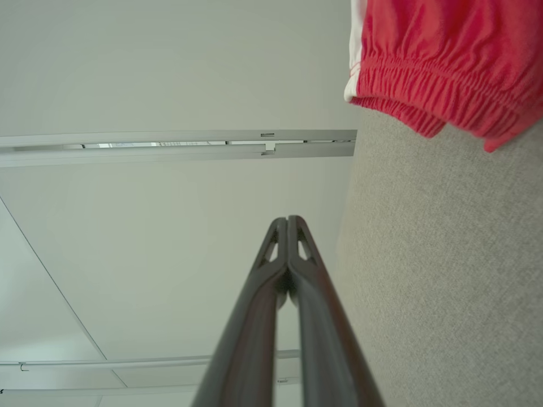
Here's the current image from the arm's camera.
Quick one: depth of the point at <494, 103>?
a) 4.0 inches
b) 8.6 inches
Answer: a) 4.0 inches
distance from camera to the point at <468, 272>?
a) 2.2 inches
b) 3.8 inches
c) 6.7 inches
Answer: c) 6.7 inches
Is the point at <460, 237> nearer to the camera than the point at <54, 43>, or the other way round?
a) the point at <460, 237>
b) the point at <54, 43>
Answer: a) the point at <460, 237>
Which of the point at <542, 196> or the point at <417, 200> is the shorter distance from the camera?
a) the point at <542, 196>
b) the point at <417, 200>
Answer: a) the point at <542, 196>
Tell me the distance between the camera and the point at <482, 254>.
a) 2.9 inches
b) 1.3 inches
c) 6.3 inches
Answer: c) 6.3 inches
